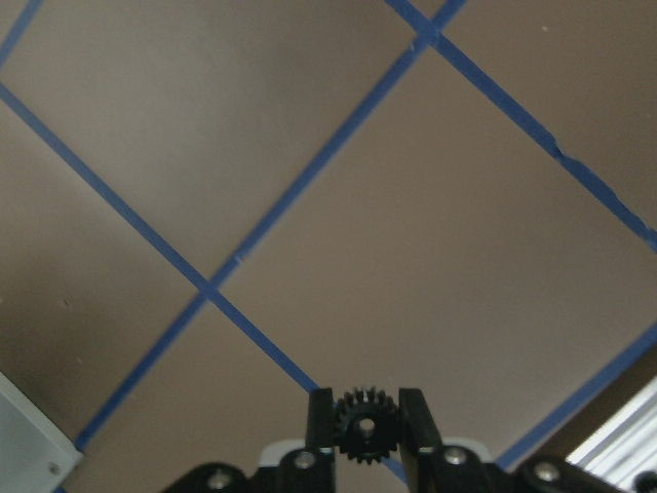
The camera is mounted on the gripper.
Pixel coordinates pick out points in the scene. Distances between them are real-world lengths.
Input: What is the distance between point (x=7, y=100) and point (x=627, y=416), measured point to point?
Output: 52.2 centimetres
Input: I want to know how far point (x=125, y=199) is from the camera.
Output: 37.3 centimetres
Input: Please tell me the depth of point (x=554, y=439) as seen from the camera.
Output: 34.2 centimetres
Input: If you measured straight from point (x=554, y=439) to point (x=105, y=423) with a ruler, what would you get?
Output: 36.0 centimetres
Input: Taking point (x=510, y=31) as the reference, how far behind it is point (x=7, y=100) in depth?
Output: 7.2 centimetres
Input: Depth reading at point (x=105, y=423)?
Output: 40.8 centimetres
